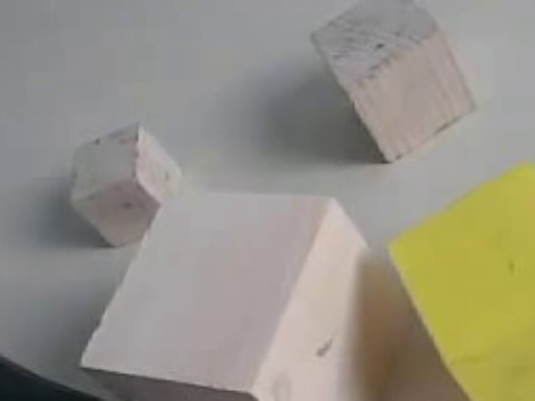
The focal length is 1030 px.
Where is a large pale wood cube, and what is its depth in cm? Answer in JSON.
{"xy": [252, 326], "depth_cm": 35.4}
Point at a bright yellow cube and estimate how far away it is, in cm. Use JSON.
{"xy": [515, 292], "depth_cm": 34.2}
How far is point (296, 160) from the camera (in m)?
0.513
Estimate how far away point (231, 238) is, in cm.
38.2
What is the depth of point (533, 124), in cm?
46.2
